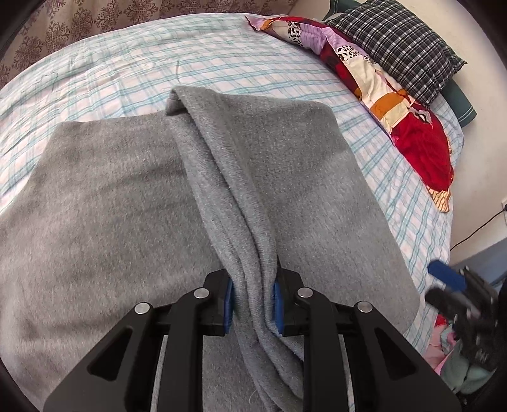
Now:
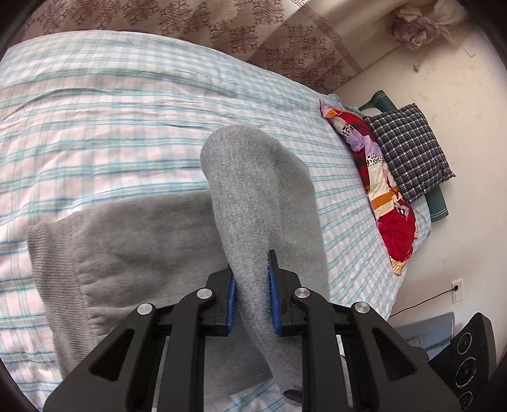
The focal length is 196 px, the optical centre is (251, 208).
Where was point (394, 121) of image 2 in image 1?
[363, 13]
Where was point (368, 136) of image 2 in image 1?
[328, 29]
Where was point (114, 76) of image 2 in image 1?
out of view
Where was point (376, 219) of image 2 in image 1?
[388, 133]
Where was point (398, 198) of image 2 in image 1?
[411, 102]
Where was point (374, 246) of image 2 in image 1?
[398, 175]
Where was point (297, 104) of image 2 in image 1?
[201, 28]
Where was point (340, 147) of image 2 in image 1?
[293, 54]
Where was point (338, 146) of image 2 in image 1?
[289, 53]
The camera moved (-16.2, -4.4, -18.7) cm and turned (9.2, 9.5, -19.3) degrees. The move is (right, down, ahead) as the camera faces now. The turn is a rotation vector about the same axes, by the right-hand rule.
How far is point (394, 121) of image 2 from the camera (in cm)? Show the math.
In image 1: (363, 13)
Lens distortion: too large to triangulate
Estimated depth ≈ 66.8 cm
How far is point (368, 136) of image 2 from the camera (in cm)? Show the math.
In image 1: (328, 29)
Lens distortion: too large to triangulate
Estimated depth ≈ 55.9 cm
